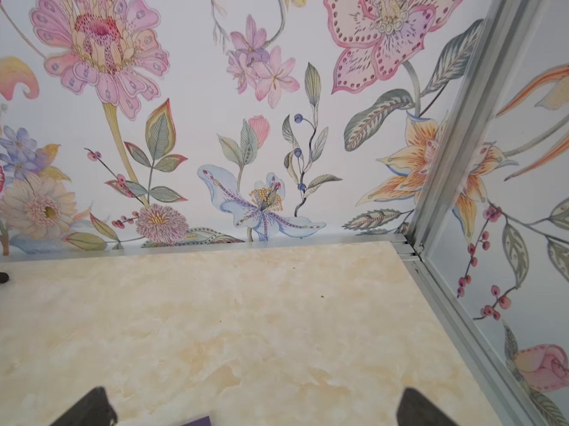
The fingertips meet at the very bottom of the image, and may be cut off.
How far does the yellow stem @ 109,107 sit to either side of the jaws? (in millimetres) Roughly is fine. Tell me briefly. Approximately 204 mm to the left.
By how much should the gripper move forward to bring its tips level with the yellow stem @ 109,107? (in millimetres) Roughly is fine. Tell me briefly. It's 358 mm.
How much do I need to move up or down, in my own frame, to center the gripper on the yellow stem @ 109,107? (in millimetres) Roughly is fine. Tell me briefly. That's 74 mm up, gripper frame.
